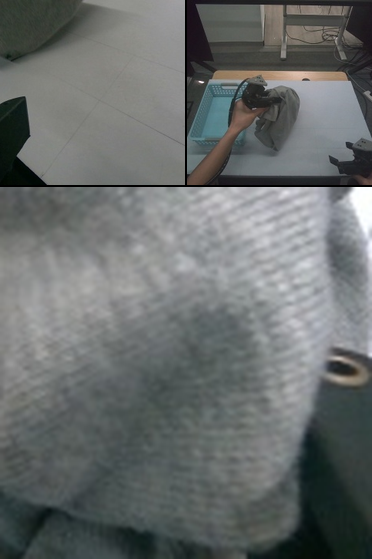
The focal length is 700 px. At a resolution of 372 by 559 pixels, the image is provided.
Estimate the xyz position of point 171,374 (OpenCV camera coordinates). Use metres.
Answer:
(-0.002, 0.000, 0.073)

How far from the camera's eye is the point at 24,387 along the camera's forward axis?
73 millimetres

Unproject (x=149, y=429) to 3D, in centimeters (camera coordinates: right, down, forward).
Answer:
(-0.4, 0.6, 7.6)

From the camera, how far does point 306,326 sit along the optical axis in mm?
74

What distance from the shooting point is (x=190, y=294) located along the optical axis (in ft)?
0.227

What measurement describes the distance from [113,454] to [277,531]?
1.8cm

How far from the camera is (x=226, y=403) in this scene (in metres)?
0.073

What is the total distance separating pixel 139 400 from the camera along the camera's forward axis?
74 mm

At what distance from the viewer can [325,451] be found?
7.6cm

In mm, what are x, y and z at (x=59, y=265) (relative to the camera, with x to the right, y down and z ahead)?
(-13, -11, 74)

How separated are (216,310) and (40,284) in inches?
0.75

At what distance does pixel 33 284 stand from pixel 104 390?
1.4cm

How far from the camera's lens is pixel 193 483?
0.248ft

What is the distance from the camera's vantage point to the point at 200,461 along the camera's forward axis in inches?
2.93

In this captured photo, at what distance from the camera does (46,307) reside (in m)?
0.073
